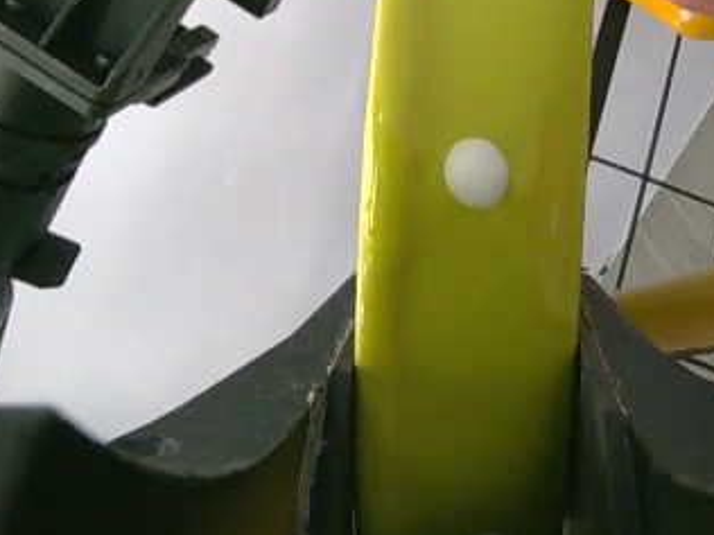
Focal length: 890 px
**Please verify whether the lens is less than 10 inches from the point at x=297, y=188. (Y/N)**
N

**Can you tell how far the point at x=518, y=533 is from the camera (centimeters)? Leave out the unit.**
10.2

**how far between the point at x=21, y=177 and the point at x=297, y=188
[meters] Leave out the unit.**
0.386

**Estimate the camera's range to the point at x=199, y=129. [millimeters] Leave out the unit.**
685

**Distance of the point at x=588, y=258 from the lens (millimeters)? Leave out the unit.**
707

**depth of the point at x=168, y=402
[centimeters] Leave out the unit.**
83.3

